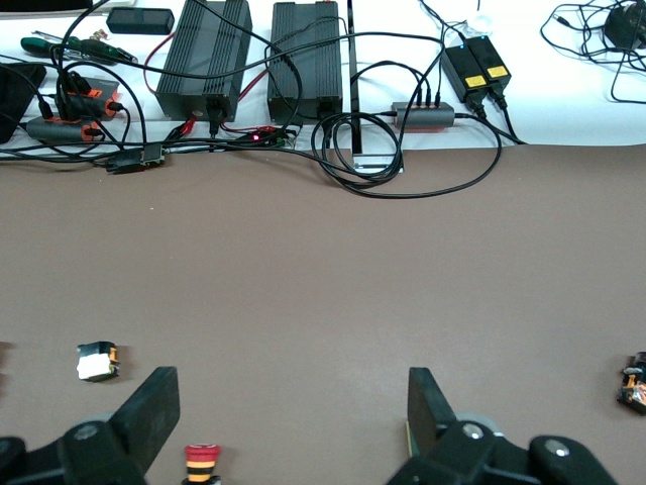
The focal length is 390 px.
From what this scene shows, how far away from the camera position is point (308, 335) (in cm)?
50.3

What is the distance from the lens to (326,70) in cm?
63.0

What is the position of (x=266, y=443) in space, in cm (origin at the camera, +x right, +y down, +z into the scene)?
(-6.8, 22.7, 45.0)

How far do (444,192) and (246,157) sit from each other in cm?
31.2

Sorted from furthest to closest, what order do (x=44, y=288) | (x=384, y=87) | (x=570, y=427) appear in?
(x=384, y=87), (x=44, y=288), (x=570, y=427)

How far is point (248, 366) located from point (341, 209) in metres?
0.25

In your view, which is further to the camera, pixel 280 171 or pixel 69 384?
pixel 280 171

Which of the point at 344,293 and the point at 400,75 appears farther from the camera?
the point at 400,75

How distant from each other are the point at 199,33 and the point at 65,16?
33.9 cm

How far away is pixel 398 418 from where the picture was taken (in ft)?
1.51

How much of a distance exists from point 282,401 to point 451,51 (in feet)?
2.10

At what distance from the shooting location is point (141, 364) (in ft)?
1.60

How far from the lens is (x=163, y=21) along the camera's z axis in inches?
29.43

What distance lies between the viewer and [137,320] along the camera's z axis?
0.51m

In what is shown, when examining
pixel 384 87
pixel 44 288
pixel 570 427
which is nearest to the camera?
pixel 570 427

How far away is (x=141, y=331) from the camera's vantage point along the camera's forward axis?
0.51 m

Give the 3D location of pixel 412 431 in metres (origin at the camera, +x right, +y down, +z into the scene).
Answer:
(0.032, 0.068, 0.143)

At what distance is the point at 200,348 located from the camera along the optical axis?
0.50 metres

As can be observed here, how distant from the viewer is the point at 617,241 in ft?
1.81

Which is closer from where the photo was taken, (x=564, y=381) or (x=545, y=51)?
(x=564, y=381)

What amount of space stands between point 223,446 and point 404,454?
8.19 inches

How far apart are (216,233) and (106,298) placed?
0.17 m

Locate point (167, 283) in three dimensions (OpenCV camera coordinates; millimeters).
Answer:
(-218, 50, 535)
